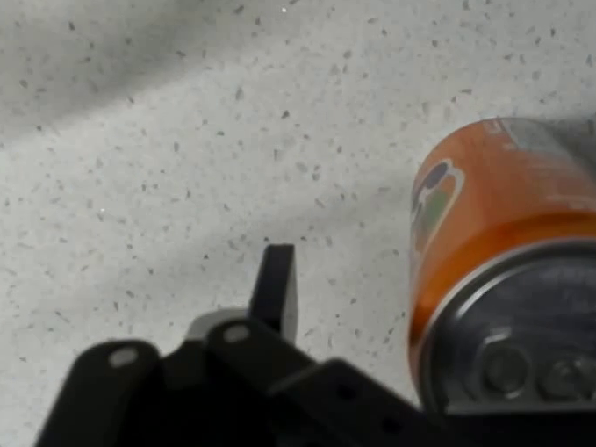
<question>I want to know how far the surface at 383,327 is from the camera.
A) 14.3 cm B) 8.9 cm C) 23.1 cm D) 5.5 cm</question>
<answer>C) 23.1 cm</answer>
<question>Depth check: is the surface at 385,71 in front of the surface at 147,273 from the camera's point of view?
A) Yes B) No</question>
<answer>A) Yes</answer>
<question>I want to know how far the surface at 229,236 is from the camera.
A) 63.0 cm B) 13.9 cm C) 38.1 cm D) 23.0 cm</question>
<answer>D) 23.0 cm</answer>
<question>What's the camera depth reading for the surface at 180,175?
A) 12.6 cm B) 22.5 cm</question>
<answer>B) 22.5 cm</answer>
<question>Please compute the straight-line distance between the surface at 5,40 and the surface at 180,175.
A) 1.7 cm B) 2.8 cm C) 4.5 cm D) 7.1 cm</question>
<answer>D) 7.1 cm</answer>
